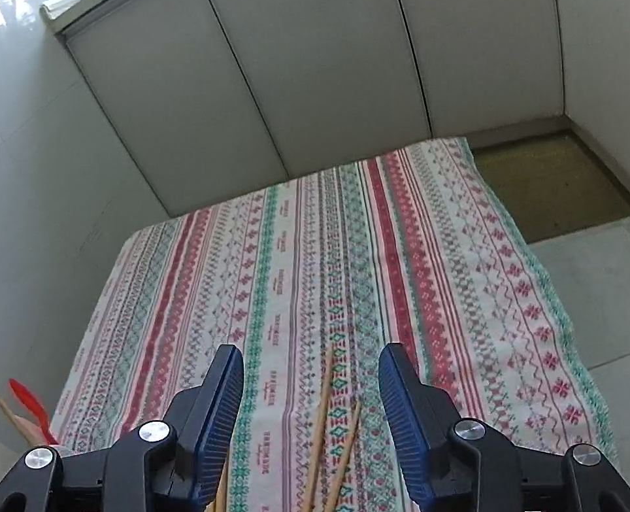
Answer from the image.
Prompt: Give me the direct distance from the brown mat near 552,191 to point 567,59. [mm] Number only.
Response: 360

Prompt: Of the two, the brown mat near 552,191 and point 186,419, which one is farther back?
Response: brown mat near 552,191

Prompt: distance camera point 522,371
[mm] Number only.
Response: 303

